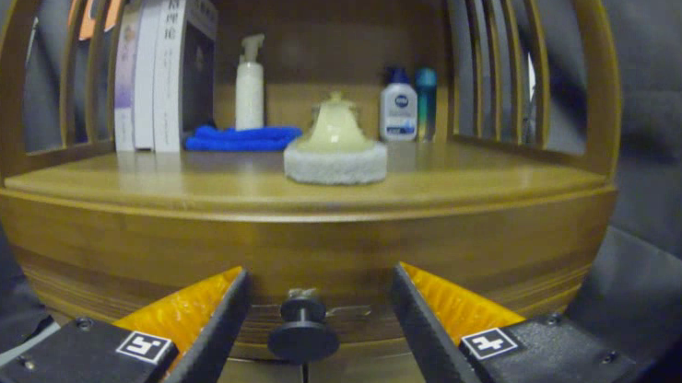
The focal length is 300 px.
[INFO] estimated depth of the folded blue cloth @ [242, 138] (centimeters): 37.4
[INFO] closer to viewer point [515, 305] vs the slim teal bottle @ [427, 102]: point [515, 305]
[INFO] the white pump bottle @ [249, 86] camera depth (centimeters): 45.1
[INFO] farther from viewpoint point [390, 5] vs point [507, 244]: point [390, 5]
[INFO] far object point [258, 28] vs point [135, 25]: point [258, 28]
